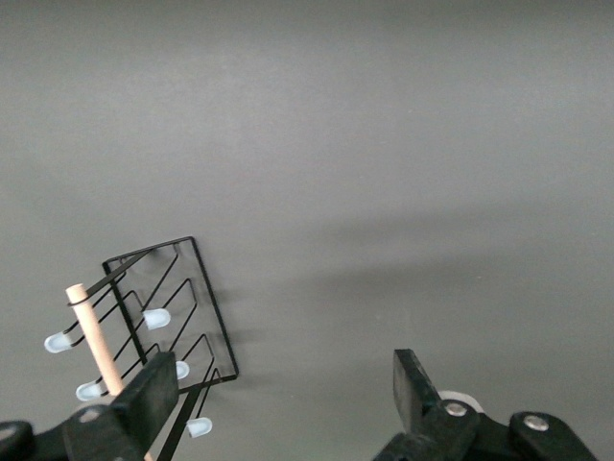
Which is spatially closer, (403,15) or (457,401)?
(457,401)

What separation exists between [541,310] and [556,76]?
1.081 ft

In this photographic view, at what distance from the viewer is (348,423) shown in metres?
0.590

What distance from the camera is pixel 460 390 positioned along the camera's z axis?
1.907 ft

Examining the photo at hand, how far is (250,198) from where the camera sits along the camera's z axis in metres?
0.506

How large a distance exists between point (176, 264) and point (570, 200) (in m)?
0.562

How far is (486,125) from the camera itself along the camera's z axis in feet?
1.612

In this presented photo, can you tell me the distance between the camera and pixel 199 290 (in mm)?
535

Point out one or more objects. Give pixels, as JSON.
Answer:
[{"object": "holder", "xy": [164, 307]}]

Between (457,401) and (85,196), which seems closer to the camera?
(457,401)

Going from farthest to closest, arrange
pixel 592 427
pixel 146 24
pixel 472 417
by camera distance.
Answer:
pixel 592 427 > pixel 146 24 > pixel 472 417

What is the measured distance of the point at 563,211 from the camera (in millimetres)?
520

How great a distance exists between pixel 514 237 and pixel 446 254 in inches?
3.92

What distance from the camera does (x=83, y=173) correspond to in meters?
0.494

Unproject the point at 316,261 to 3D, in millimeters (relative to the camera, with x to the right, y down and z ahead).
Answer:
(9, 38, 528)

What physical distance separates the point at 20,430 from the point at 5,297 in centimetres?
56.5

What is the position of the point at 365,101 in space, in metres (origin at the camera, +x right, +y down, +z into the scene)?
(0.071, -0.173, 0.481)

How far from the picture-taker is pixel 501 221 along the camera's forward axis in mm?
521
